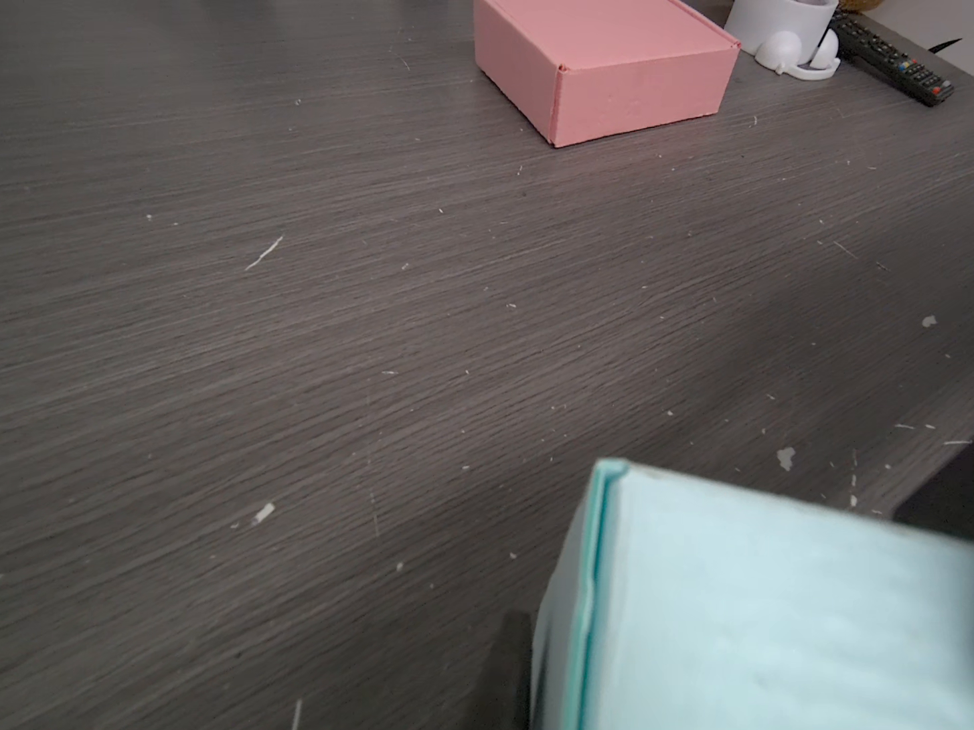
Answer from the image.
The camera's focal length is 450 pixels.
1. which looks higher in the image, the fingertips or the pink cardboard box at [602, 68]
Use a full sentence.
In the image, the pink cardboard box at [602, 68] appears higher than the fingertips.
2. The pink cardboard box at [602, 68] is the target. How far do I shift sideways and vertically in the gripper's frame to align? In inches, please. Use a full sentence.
It's 1.3 inches to the right and 4.9 inches up in the gripper's frame.
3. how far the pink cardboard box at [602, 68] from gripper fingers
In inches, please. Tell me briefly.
Estimated at 11.0 inches.
